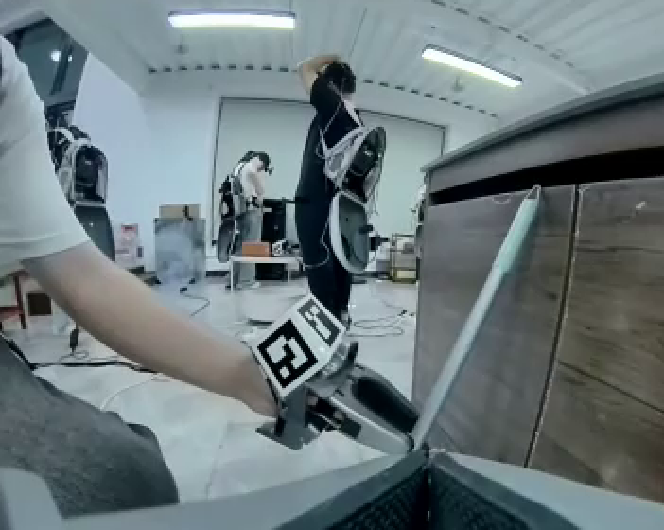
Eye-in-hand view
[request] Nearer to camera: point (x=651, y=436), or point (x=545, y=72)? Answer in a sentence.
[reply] Pretty sure it's point (x=651, y=436).
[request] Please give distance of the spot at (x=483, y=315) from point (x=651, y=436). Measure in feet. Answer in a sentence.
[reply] I'd say 0.7 feet.
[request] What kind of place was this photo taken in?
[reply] It was taken in a large indoor room with white walls, a pale shiny floor and ceiling strip lights.
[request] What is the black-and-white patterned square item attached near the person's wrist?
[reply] A printed fiducial marker
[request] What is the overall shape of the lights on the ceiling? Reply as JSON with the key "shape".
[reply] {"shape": "long rectangle"}
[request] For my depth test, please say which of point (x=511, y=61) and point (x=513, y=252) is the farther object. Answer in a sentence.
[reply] The more distant is point (x=511, y=61).
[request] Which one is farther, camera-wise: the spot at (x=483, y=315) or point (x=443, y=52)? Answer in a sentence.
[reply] It would be point (x=443, y=52).
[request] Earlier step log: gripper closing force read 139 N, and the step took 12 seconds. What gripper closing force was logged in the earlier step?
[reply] 139 N
